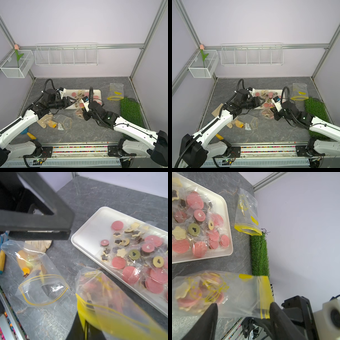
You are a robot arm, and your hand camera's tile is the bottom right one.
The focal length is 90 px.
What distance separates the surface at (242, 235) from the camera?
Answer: 49.9 cm
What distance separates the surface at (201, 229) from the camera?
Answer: 24.3 cm
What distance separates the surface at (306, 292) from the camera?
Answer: 70.0 cm
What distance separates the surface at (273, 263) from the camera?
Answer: 76.7 cm
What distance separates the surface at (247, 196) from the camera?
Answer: 49.4 cm
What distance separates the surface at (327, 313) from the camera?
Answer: 12.8 cm
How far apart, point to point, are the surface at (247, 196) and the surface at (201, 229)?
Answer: 35.1 cm
